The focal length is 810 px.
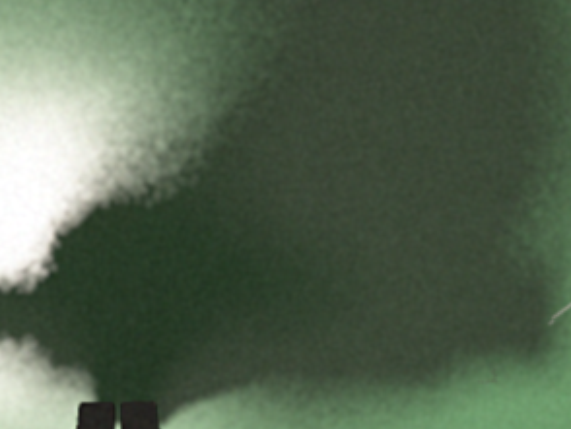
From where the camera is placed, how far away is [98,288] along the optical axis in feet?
0.436

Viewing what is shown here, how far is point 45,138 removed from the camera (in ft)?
0.416

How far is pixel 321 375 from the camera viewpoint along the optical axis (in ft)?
0.465

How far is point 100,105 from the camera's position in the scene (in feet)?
0.418
